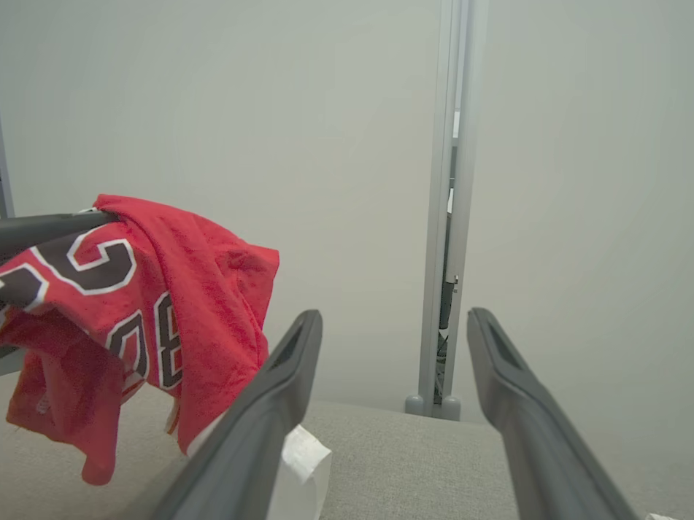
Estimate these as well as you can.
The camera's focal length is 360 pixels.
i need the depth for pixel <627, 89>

549 mm.

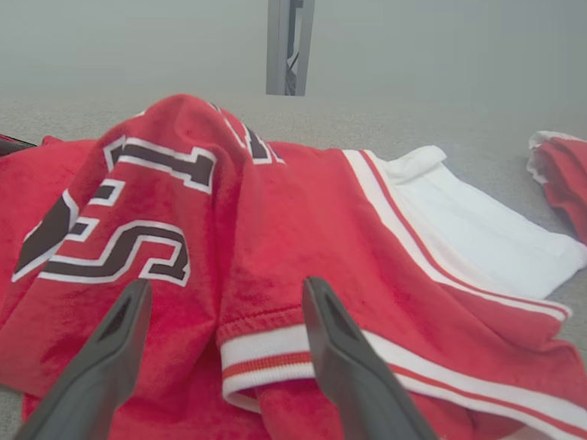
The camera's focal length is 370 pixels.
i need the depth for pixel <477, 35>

653 mm.

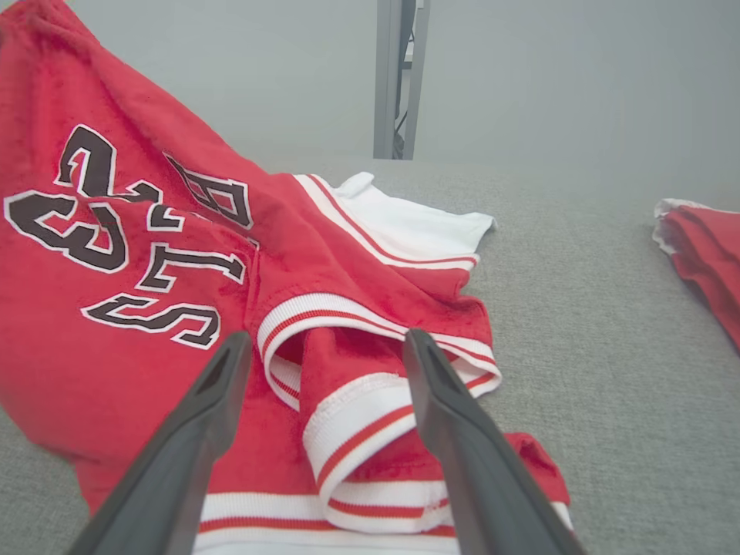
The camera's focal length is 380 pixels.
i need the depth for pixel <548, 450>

147 mm.

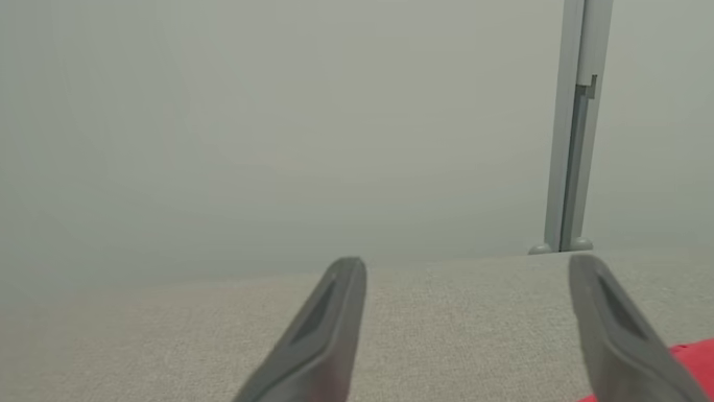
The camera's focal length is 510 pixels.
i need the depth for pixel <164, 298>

460 mm.

